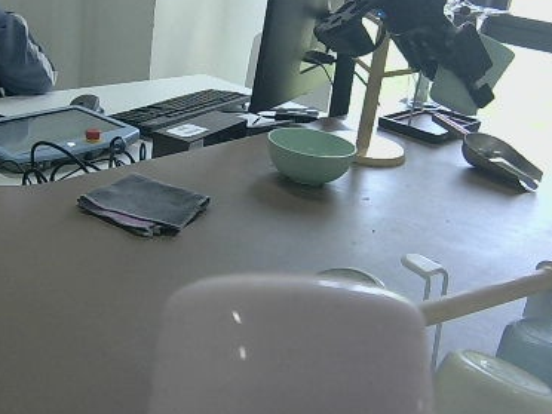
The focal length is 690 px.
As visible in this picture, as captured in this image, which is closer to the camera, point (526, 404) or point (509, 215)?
point (526, 404)

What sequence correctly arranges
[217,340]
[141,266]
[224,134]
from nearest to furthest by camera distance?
[217,340], [141,266], [224,134]

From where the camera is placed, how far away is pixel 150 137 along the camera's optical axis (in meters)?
1.339

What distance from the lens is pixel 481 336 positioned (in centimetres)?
69.6

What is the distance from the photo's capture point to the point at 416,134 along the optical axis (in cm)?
134.7

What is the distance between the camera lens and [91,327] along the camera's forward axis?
1.985 ft

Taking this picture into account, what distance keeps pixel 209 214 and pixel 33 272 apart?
10.07 inches

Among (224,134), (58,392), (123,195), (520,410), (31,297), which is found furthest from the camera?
(224,134)

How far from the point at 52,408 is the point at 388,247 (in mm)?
475

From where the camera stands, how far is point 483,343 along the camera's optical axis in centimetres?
68.2

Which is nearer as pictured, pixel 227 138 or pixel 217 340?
pixel 217 340

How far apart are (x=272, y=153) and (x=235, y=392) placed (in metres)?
0.932

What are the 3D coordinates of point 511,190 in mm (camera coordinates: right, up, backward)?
(373, 27, -1125)

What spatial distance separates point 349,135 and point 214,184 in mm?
402

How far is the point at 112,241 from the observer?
2.502 feet

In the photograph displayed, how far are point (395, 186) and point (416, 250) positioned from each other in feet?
0.740

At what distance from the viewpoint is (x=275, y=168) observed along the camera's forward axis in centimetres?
106.3

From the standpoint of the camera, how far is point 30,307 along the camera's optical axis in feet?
2.020

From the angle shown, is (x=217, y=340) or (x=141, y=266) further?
(x=141, y=266)

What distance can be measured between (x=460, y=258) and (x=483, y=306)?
0.475 m

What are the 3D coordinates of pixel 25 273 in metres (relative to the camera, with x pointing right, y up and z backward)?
(-0.245, -0.066, -0.667)

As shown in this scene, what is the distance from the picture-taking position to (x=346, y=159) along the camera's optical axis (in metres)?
0.993

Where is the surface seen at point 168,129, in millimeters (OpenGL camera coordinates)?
(-207, 149, -1315)
